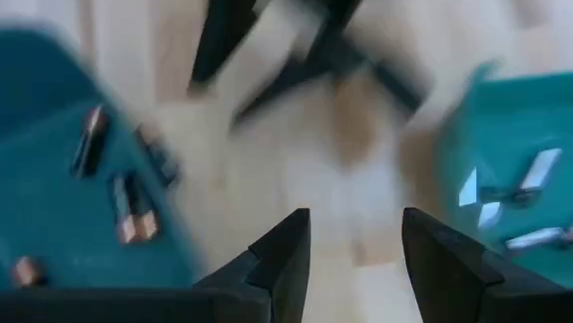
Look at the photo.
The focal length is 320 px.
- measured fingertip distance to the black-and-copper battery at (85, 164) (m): 0.231
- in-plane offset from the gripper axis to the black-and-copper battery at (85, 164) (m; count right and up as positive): (-0.191, -0.026)
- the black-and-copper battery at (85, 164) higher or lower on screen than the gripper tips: higher
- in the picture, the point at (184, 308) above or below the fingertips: below
